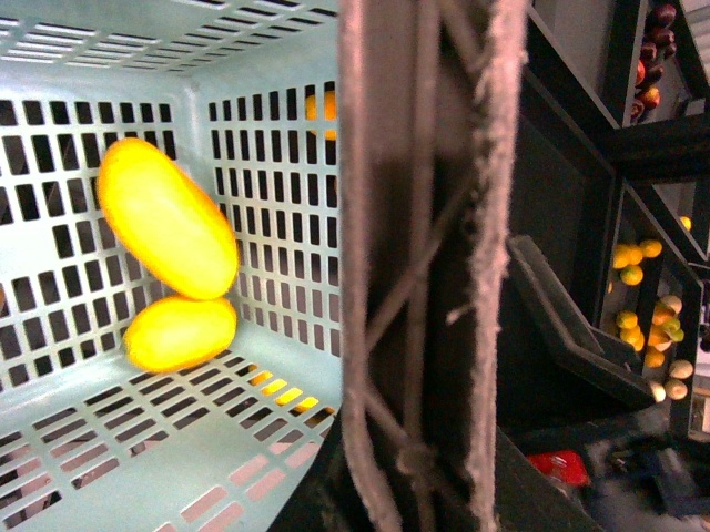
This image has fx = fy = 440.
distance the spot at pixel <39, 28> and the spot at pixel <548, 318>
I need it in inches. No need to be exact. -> Around 9 inches, point to point.
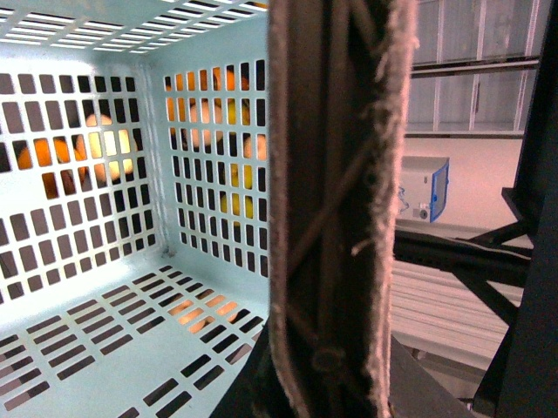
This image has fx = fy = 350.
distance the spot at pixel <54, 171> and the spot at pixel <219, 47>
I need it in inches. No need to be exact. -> Around 6 inches, point to point.
